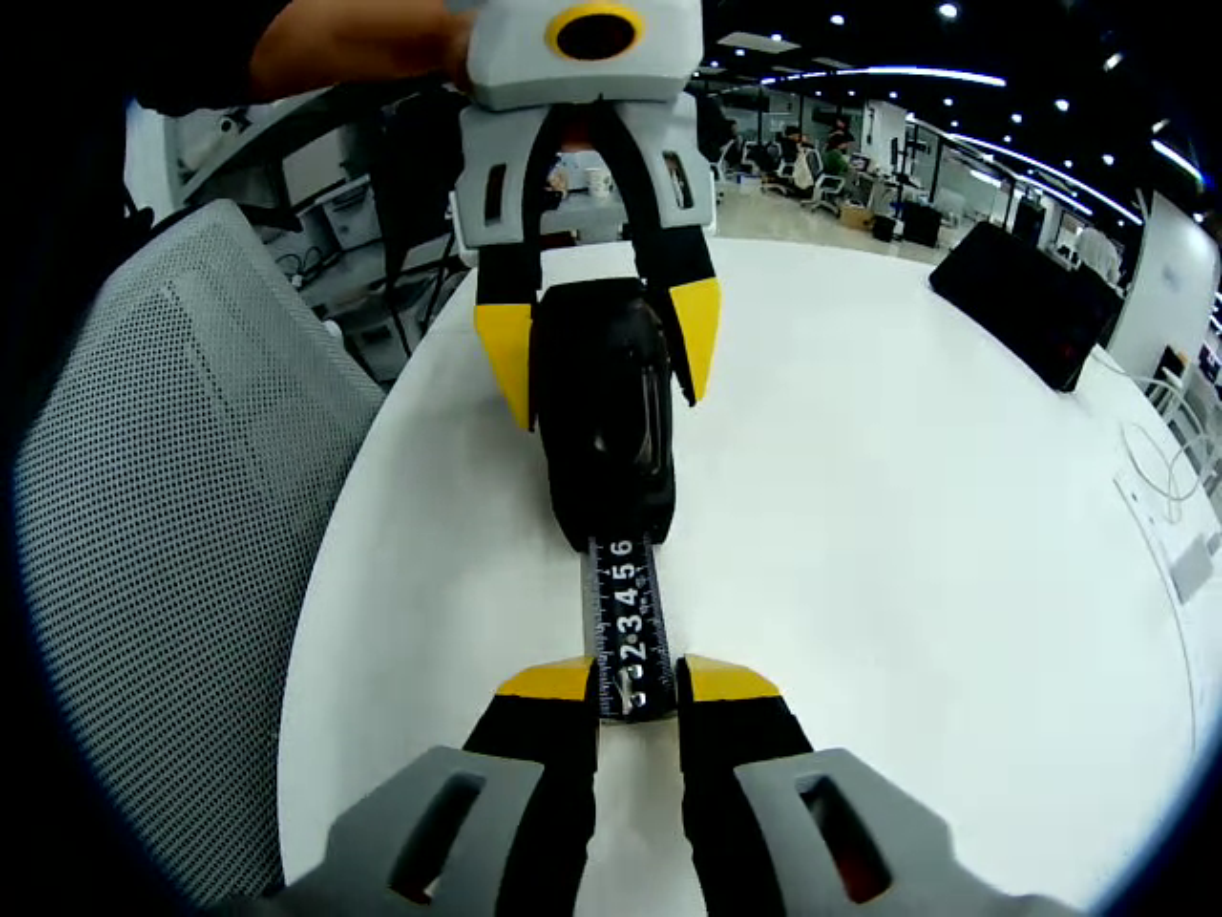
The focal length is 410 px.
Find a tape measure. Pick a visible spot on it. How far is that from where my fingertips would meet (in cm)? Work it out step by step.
Where the fingertips would meet: pixel (637, 652), depth ≈ 12.5 cm
Tape measure: pixel (631, 629), depth ≈ 12.0 cm
Ahead = object depth − fingertip depth = 12.0 − 12.5 = -0.5 cm
Right of the fingertips ≈ -0.2 cm
Down from the fingertips ≈ -1.1 cm
Straight-line distance = √(ahead² + right² + down²) = √((-0.5)² + (-0.2)² + (-1.1)²) = 1.2 cm
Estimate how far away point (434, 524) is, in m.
0.171
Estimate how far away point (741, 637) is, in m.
0.131
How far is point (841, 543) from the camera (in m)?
0.153
